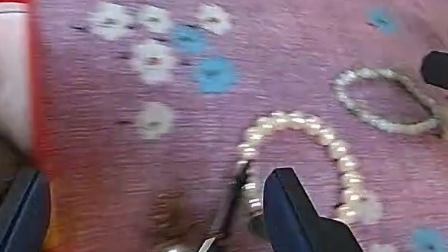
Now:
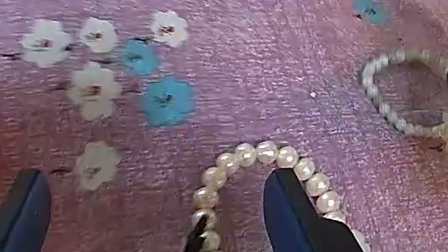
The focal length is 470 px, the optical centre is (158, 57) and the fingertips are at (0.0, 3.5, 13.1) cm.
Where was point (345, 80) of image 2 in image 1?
[360, 73]
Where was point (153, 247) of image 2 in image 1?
[203, 188]
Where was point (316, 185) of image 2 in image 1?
[337, 148]
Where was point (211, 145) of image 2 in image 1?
[250, 111]
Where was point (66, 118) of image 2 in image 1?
[129, 81]
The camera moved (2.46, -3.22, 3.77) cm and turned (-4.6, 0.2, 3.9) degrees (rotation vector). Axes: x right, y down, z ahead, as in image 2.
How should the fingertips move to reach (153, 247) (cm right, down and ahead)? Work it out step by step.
Match in image 1: (203, 188)
Lens distortion: noticeable, but triangulation still works here
Corrected for the turn = (203, 188) rotated by (4.6, -0.2, -3.9) degrees = (208, 145)
Disparity in y = 145 - 247 = -102 px
Pixels from centre = 145 - 57 = 88 px
Depth = (focal length × move down - pixels from centre × move ahead) / disparity = (470 × (-3.22) - 88 × 3.77) / (-102) = (-1513.4 - 331.76) / (-102) = -1845.16 / (-102) = 18.1 cm
Right of the camera ≈ -0.2 cm
Down from the camera ≈ 7.7 cm
Offset = (right, down, depth) - fingertips = (-0.2, 7.7, 18.1) - (0.0, 3.5, 13.1) = (-0.2, 4.2, 5.0) cm
Is that point where the fingertips would close? no
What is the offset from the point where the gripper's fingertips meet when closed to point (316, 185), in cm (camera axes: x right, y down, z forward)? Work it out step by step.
Match in image 1: (337, 148)
Lens distortion: noticeable, but triangulation still works here
Corrected for the turn = (337, 148) rotated by (4.6, -0.2, -3.9) degrees = (338, 97)
Disparity in y = 97 - 185 = -88 px
Pixels from centre = 97 - 57 = 40 px
Depth = (focal length × move down - pixels from centre × move ahead) / disparity = (470 × (-3.22) - 40 × 3.77) / (-88) = (-1513.4 - 150.8) / (-88) = -1664.2 / (-88) = 18.9 cm
Right of the camera ≈ 6.8 cm
Down from the camera ≈ 5.5 cm
Offset = (right, down, depth) - fingertips = (6.8, 5.5, 18.9) - (0.0, 3.5, 13.1) = (6.8, 2.0, 5.8) cm
Is that point where the fingertips would close? no
